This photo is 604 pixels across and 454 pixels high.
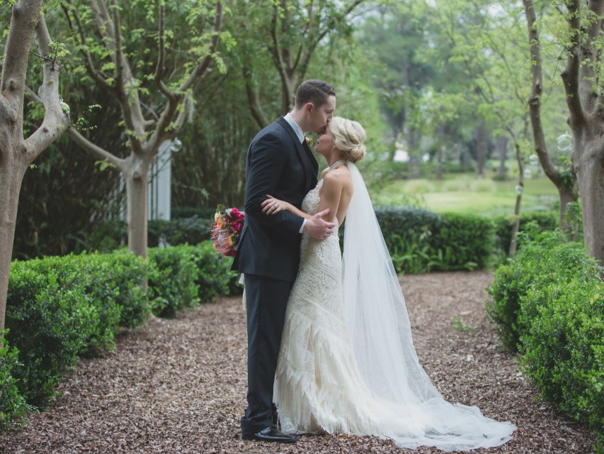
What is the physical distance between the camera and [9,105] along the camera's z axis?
144 inches

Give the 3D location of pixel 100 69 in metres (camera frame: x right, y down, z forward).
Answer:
(-2.19, -1.71, 6.76)

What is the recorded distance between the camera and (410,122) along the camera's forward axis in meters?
13.6

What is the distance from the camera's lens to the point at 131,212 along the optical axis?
276 inches

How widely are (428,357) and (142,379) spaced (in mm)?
2622

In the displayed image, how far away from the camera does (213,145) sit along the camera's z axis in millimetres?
13348

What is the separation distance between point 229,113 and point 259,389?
10175mm

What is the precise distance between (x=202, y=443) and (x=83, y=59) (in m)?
4.62

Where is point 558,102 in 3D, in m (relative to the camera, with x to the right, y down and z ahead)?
(5.56, -2.70, 13.41)

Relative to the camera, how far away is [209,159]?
13302mm

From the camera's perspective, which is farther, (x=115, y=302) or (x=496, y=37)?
(x=496, y=37)

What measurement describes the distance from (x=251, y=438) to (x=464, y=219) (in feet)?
30.8

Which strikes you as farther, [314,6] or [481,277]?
[481,277]

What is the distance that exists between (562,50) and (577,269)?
1.80 m

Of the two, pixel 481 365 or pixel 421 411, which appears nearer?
pixel 421 411

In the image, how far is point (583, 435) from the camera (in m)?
3.60

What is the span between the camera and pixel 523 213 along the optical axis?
13.4m

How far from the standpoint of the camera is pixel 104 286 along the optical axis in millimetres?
5621

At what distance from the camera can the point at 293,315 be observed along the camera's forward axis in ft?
12.1

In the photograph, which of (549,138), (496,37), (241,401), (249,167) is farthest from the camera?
(549,138)

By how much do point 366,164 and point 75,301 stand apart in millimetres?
9940

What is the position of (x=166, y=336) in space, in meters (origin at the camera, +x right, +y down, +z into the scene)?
(-1.43, 1.16, 6.58)

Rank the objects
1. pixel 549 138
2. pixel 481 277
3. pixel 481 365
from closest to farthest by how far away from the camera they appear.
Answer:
1. pixel 481 365
2. pixel 481 277
3. pixel 549 138
